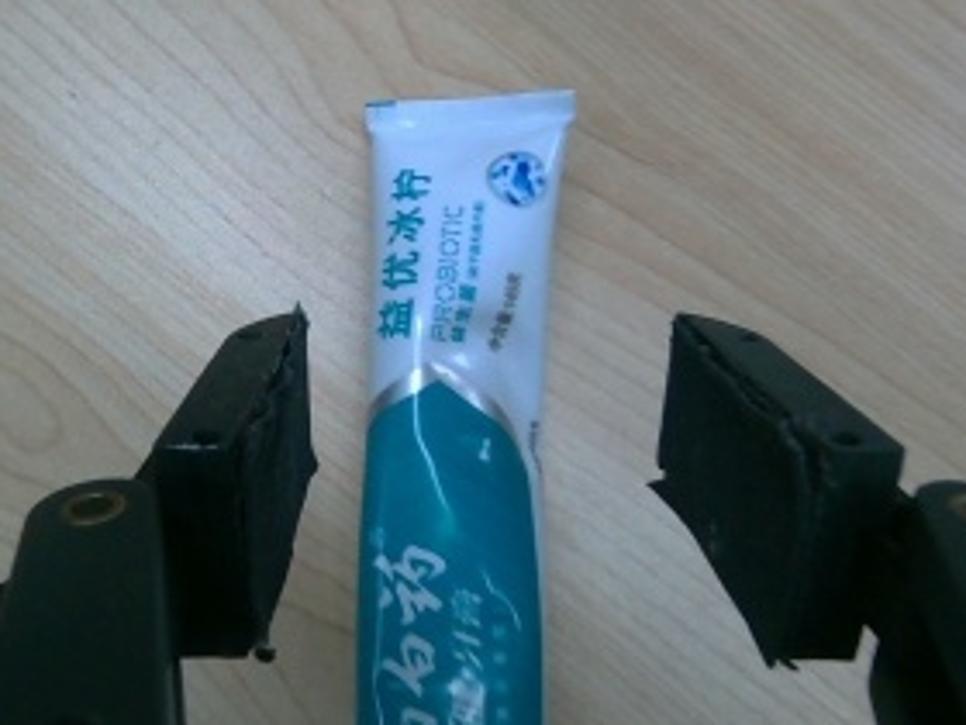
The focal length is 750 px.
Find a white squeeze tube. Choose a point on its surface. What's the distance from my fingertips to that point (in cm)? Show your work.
Where the fingertips would meet: pixel (482, 364), depth ≈ 11.2 cm
White squeeze tube: pixel (467, 153), depth ≈ 15.5 cm
Forward = object depth - fingertip depth = 15.5 - 11.2 = 4.3 cm
Right of the fingertips ≈ 0.0 cm
Down from the fingertips ≈ -4.1 cm
Total distance = sqrt(forward^2 + right^2 + down^2) = sqrt(4.3^2 + 0.0^2 + (-4.1)^2) = 5.9 cm
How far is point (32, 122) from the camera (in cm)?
17.4
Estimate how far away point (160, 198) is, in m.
0.17
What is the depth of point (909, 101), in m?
0.19
